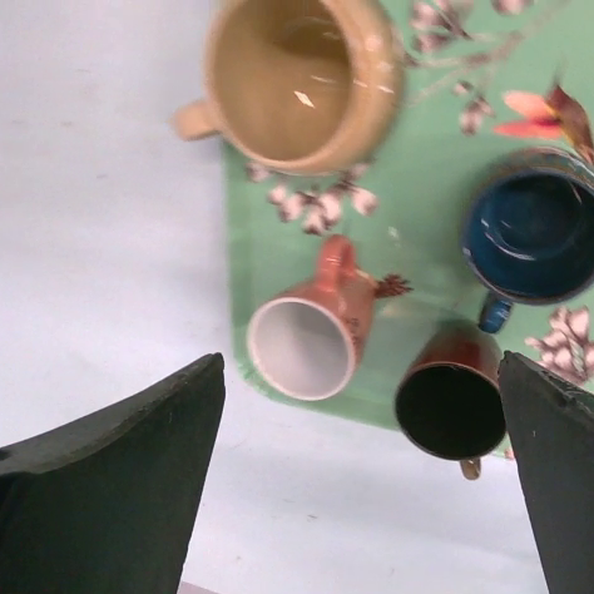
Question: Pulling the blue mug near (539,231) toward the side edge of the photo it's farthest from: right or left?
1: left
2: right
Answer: 1

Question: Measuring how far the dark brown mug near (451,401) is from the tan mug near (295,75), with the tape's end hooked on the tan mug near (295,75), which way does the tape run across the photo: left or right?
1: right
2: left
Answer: 1

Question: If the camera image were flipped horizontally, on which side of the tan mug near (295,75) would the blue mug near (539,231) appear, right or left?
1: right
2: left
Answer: 2

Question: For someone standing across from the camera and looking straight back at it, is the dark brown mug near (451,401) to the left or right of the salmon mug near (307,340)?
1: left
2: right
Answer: 1

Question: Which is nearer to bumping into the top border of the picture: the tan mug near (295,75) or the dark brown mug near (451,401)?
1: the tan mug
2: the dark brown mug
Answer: 1

